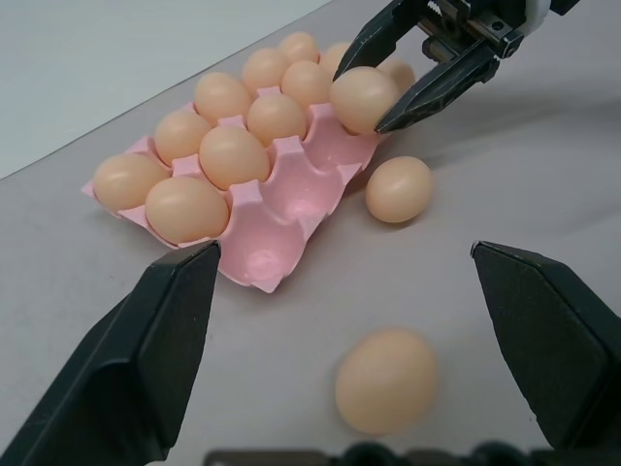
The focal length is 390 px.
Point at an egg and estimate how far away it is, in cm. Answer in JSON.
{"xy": [386, 378], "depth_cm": 13.9}
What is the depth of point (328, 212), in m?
0.22
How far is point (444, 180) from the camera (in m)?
0.25
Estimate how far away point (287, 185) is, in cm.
22.2
